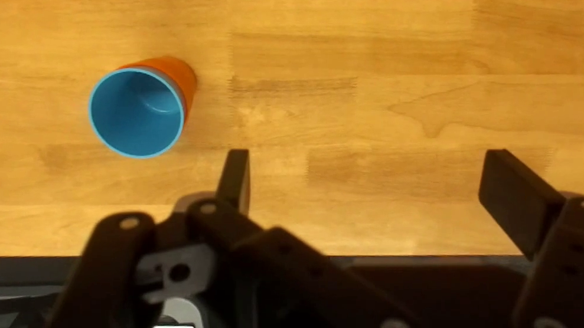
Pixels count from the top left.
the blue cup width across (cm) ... 9.2
